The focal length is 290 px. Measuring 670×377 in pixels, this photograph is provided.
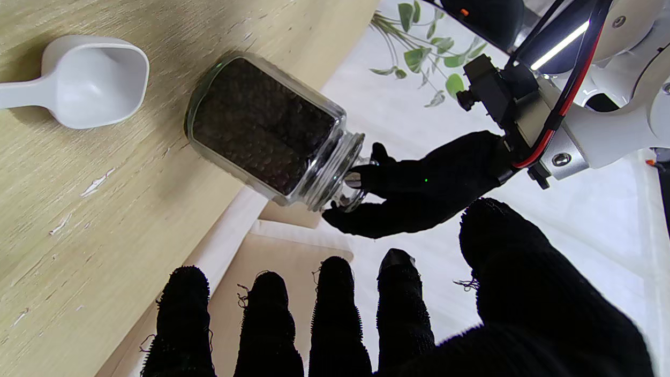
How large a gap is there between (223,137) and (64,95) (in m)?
0.131

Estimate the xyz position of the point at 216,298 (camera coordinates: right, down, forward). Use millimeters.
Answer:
(-216, 199, 527)

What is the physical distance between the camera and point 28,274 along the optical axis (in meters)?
0.191

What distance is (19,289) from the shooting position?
0.190 meters

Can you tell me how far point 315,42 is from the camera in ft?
1.592

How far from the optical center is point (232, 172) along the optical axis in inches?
11.17

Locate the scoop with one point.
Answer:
(89,83)

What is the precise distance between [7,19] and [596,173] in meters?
1.259

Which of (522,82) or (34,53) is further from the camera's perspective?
(522,82)

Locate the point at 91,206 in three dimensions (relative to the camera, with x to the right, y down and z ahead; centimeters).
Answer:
(-18.1, 1.4, 21.3)

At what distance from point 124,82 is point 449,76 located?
3.421ft

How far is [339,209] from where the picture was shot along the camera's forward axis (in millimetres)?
300

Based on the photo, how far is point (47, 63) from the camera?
11.7 centimetres

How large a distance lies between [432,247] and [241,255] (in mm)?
409

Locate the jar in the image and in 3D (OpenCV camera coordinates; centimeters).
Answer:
[260, 129], at (-6.5, -5.1, 25.1)

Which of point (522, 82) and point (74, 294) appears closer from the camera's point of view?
point (522, 82)

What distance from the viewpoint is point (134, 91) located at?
15.6cm

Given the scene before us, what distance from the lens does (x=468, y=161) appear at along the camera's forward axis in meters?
0.250

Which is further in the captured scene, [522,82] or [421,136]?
[421,136]
